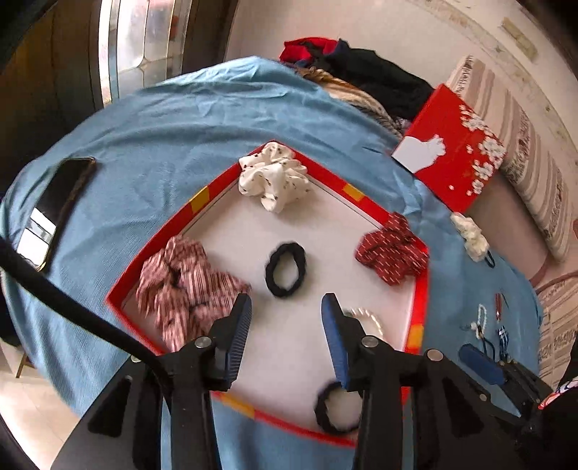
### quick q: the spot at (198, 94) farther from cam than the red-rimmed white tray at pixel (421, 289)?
Yes

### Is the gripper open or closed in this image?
The gripper is open.

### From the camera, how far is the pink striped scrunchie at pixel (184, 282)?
Around 148 mm

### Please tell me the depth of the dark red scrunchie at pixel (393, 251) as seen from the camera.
Around 228 mm

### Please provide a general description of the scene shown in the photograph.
A shallow box or tray with a pale interior and a red and yellow rim rests on a blue cloth surface and holds several fabric scrunchies and dark hair bands. Other items surround it, including a phone on the left, a red item with a white floral design, and further hair accessories on the right. Black gripper fingers extend into the view from the bottom.

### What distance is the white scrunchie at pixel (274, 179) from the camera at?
Around 198 mm

